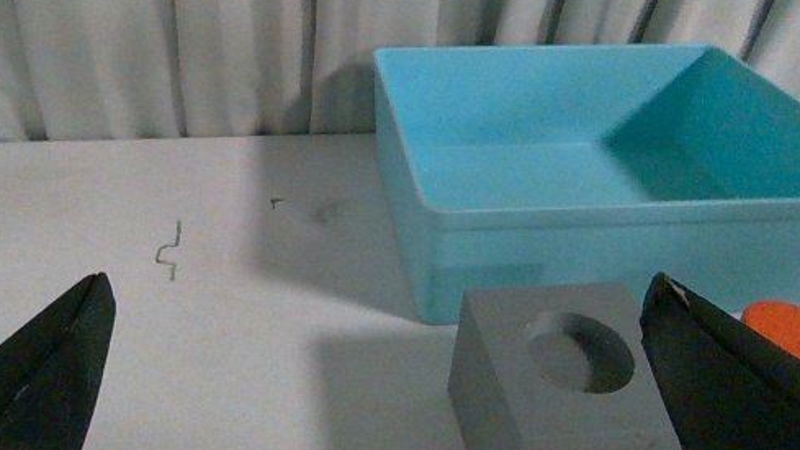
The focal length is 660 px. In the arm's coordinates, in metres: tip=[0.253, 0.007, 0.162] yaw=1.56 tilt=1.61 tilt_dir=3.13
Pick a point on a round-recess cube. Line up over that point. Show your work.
Round-recess cube: pixel (568, 431)
Going straight down, the gripper lands: below the picture
Error right in the picture ≈ 0.106 m
Error up in the picture ≈ 0.104 m
Picture right, in the arm's axes = (cos(yaw), sin(yaw)) = (cos(1.56), sin(1.56)) = (0.011, 1.000)
Picture up, in the arm's axes = (-sin(yaw), cos(yaw)) = (-1.000, 0.011)
Move = error right · picture right + error up · picture up = 0.106 · (0.011, 1.000) + 0.104 · (-1.000, 0.011) = (-0.103, 0.107) m
New position = tip + move = (0.253, 0.007) + (-0.103, 0.107) = (0.150, 0.114) m
Length of the move = √((-0.103)² + 0.107²) = 0.149 m
Lined up already (within 0.02 m)? 0.149 ≥ 0.02, so no
